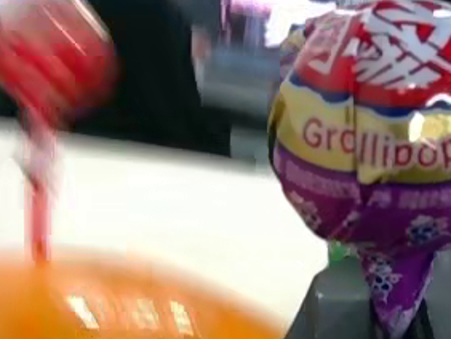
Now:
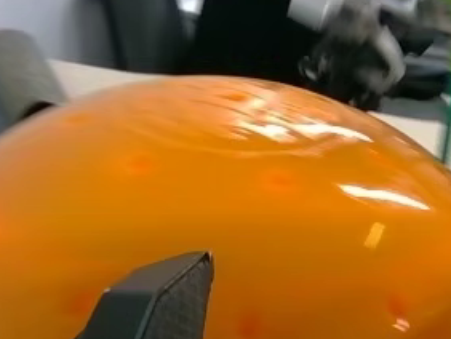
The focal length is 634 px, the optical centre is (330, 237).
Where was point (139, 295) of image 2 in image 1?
on the gripper
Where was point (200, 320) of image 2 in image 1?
on the gripper
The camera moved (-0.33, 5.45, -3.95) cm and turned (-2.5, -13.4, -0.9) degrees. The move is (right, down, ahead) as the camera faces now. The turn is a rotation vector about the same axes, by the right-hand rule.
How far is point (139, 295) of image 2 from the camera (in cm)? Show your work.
Match in image 1: it moves with the camera, so can't triangulate
Estimated depth ≈ 7.8 cm
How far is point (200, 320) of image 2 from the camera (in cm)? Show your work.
Match in image 1: it moves with the camera, so can't triangulate
Estimated depth ≈ 10.0 cm
